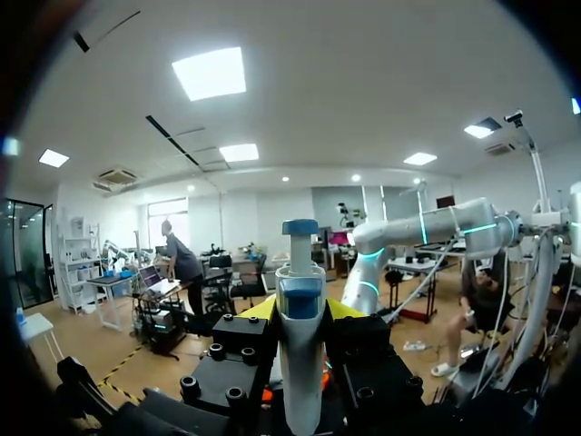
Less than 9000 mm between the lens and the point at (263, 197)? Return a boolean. true
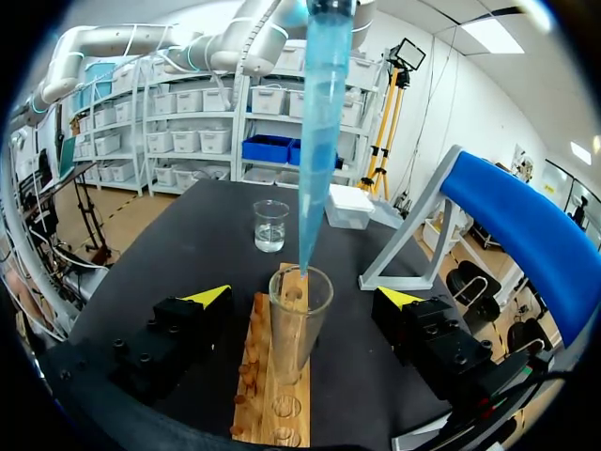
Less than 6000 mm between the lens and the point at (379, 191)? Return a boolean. true
